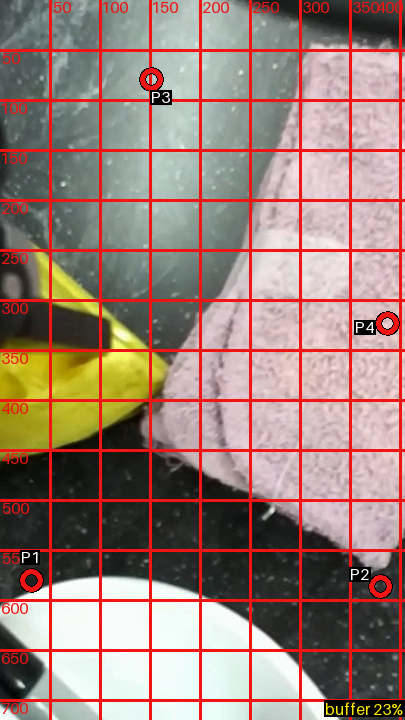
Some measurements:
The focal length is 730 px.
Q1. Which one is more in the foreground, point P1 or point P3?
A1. point P1

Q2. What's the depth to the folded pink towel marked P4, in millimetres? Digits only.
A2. 199

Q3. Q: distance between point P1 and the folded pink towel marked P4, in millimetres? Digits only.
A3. 130

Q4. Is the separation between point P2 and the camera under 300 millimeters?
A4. yes

